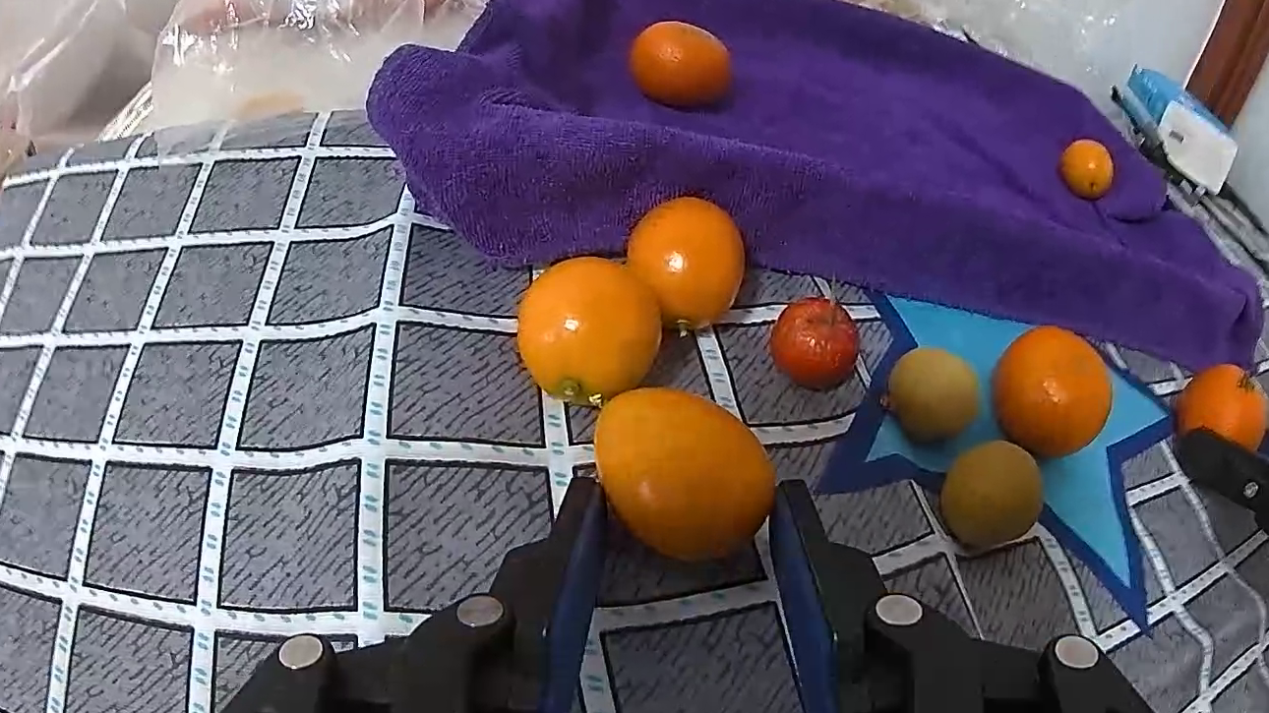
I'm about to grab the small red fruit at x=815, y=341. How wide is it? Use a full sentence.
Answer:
From the image, the width of the small red fruit at x=815, y=341 is estimated at 23 mm.
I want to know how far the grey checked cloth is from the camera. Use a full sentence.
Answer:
From where the picture was taken, the grey checked cloth is about 117 mm away.
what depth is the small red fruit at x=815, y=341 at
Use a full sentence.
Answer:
The depth of the small red fruit at x=815, y=341 is 146 mm.
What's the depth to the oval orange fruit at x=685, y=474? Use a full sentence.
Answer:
From the viewpoint of this photo, the oval orange fruit at x=685, y=474 is 102 mm away.
